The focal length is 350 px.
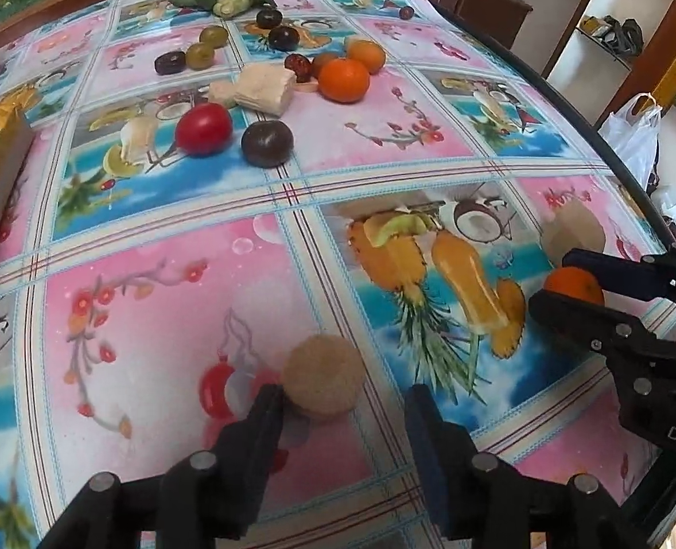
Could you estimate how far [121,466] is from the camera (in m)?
0.098

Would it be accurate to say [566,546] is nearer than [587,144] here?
Yes

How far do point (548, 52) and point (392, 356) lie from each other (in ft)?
5.445

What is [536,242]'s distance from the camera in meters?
0.189

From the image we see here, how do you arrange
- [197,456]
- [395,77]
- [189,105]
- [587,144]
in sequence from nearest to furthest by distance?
[197,456]
[189,105]
[395,77]
[587,144]

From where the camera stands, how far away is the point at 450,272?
0.166 meters

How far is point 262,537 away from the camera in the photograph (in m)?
0.094

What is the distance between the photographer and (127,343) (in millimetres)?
123

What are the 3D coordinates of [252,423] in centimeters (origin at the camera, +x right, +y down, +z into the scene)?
(-2.4, 4.0, 8.9)

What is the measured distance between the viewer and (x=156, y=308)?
13.3 cm

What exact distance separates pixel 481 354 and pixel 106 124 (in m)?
0.269

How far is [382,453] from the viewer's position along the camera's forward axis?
0.382 feet

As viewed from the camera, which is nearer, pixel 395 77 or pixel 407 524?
pixel 407 524

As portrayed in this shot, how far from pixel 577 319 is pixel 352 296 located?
0.097 meters

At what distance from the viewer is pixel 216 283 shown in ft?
0.471

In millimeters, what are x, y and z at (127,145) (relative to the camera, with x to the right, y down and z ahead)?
(-130, -82, 181)

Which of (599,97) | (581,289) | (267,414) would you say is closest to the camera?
(267,414)

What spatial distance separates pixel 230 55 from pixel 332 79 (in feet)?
0.367

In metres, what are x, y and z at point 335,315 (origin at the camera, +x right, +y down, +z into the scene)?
(-0.001, 0.017, 0.144)

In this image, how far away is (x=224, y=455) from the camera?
7.5 cm

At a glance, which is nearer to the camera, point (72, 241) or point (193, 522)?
point (193, 522)

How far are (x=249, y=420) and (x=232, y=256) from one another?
0.268 ft
